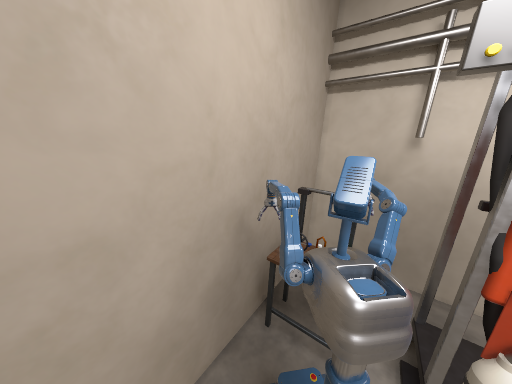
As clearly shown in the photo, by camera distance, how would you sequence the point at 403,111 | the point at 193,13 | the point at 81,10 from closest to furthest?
1. the point at 81,10
2. the point at 193,13
3. the point at 403,111

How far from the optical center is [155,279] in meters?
0.97

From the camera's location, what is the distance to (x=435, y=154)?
2132 mm

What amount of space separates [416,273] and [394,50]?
279.0 cm

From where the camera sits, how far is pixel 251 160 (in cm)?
147.0

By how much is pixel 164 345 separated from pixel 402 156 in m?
3.04

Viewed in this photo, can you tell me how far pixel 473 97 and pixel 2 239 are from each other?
11.499 feet

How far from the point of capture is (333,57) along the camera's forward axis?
2.40m

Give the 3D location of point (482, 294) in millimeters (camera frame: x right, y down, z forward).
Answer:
(1257, 569, 1007)

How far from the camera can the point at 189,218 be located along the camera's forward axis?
1.08 metres

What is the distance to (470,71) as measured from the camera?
0.96m

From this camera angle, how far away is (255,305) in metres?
2.03

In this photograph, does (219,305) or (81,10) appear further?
(219,305)

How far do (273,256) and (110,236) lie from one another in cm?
127.6

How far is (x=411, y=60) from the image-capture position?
2.11 m

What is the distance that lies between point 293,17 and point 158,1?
1.33 meters

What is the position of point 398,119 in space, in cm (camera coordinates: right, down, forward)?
(178.2, -90.7, 226.9)

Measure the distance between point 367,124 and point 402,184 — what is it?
91.3 cm

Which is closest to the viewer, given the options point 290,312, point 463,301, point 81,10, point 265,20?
point 81,10

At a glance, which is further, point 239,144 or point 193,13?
point 239,144

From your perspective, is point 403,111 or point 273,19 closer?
point 273,19

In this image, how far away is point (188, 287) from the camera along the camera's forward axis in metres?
1.17

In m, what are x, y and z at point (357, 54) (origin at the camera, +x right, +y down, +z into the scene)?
(1.259, -1.705, 2.250)
